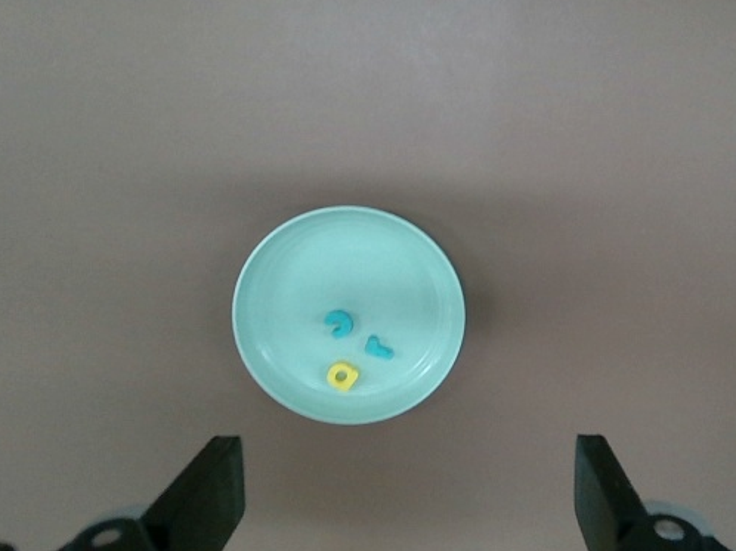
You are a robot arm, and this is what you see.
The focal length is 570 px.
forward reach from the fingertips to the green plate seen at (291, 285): 34 cm.
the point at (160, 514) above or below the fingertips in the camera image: Below.
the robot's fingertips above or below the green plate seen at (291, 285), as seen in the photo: Below.
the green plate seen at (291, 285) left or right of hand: Left.
